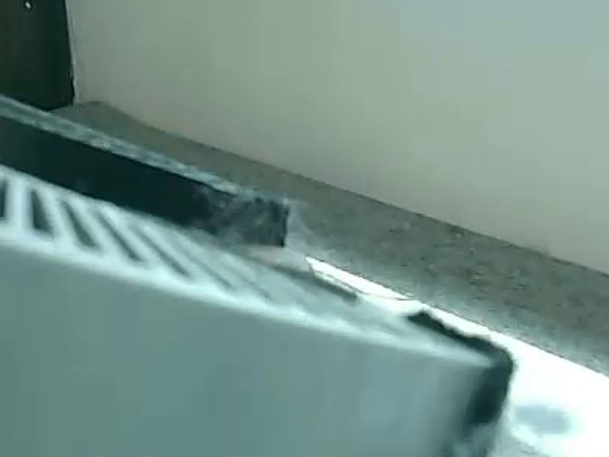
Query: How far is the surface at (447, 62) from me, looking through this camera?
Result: 0.506 meters
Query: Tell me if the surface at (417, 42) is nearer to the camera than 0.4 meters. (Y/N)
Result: N
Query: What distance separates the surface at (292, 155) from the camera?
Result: 0.622 meters
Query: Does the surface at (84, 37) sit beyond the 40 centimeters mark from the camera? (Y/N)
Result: Y
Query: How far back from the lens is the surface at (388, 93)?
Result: 0.543 meters
